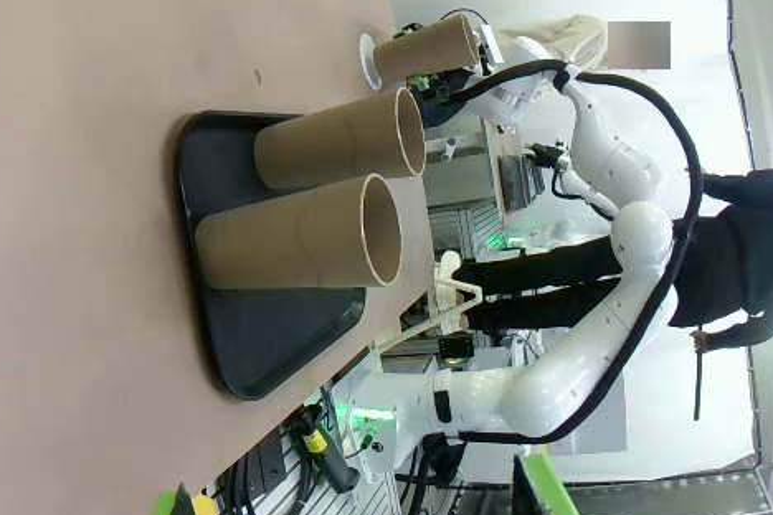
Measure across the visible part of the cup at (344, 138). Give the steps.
True size ≈ 16.1 cm
Endpoints: (255, 148), (421, 131)
Size in the image = √((421 − 255)² + (148 − 131)²) = 167 px
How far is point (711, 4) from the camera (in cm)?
250.0
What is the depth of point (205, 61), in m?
0.515
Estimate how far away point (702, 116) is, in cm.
272.9
